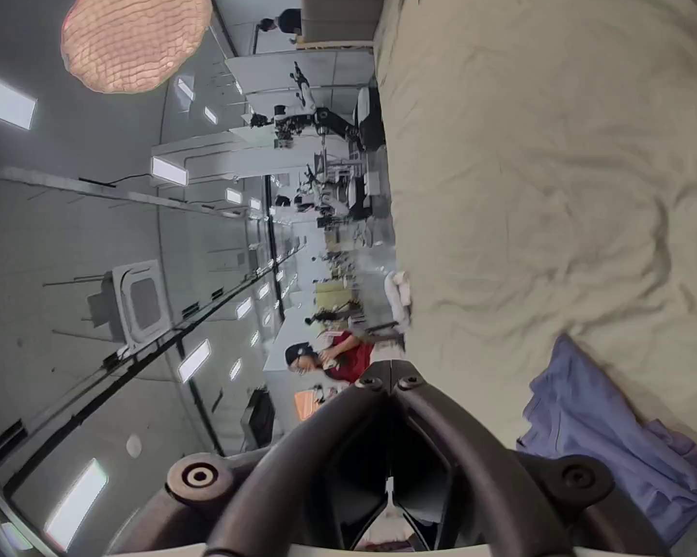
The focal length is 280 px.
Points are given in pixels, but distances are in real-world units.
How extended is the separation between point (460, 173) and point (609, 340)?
398mm

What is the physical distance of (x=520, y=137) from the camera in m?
0.29

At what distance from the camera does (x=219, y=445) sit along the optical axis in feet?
18.59

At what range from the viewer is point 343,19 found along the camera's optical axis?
84.3cm

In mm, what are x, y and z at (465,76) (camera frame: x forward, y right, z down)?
(359, 196, -351)

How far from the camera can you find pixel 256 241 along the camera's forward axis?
771.7 centimetres

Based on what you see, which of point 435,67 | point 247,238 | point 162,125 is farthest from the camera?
point 247,238

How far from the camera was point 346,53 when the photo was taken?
92.12 inches

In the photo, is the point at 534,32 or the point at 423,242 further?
the point at 423,242

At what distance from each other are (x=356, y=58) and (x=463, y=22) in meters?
2.99

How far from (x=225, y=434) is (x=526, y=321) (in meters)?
8.72

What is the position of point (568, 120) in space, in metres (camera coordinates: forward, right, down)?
(0.199, 0.238, -0.169)

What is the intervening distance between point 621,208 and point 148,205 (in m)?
6.36

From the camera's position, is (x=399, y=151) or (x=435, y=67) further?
(x=399, y=151)

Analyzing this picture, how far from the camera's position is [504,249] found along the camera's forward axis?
1.278 ft

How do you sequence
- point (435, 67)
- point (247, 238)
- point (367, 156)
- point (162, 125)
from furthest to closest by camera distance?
point (247, 238) → point (162, 125) → point (367, 156) → point (435, 67)

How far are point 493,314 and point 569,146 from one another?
325 mm

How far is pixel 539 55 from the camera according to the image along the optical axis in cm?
19.7

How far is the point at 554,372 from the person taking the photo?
30.0 centimetres

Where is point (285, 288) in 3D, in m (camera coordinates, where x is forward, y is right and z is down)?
(7.932, -1.828, 0.309)

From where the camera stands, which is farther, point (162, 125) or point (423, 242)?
point (162, 125)

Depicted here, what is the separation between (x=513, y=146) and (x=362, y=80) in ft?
12.12

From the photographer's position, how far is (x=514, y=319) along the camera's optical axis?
39.2 cm
